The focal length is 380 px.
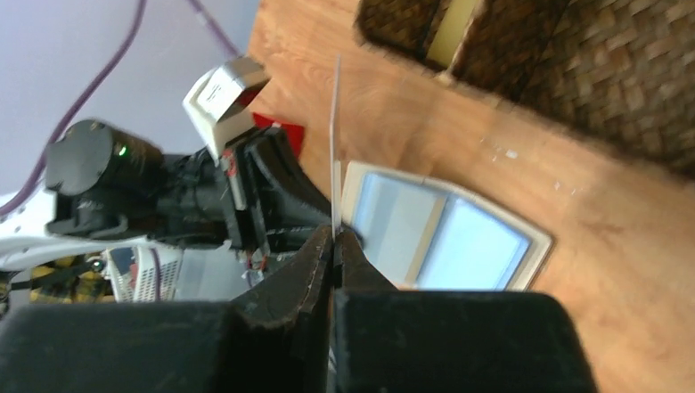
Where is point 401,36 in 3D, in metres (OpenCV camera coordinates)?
(0.045, -0.133, 0.314)

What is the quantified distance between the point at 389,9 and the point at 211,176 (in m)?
0.196

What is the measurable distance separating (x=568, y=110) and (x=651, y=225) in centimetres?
8.1

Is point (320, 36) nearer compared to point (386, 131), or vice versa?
point (386, 131)

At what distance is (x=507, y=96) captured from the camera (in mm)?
253

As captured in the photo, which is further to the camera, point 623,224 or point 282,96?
point 282,96

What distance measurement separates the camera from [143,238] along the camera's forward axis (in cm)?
45.1

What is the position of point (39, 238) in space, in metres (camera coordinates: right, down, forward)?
(-0.300, 0.041, 0.373)

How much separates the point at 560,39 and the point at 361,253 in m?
0.216

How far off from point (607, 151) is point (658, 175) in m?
0.029

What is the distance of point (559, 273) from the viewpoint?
0.239 m

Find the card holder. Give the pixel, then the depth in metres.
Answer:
(441, 234), 0.292 metres

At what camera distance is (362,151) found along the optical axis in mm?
396

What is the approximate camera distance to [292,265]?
0.105 metres

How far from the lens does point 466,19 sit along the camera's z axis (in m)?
0.292

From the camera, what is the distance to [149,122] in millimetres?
701

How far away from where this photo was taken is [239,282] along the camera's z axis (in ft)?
2.114

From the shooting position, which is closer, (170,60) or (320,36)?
(320,36)
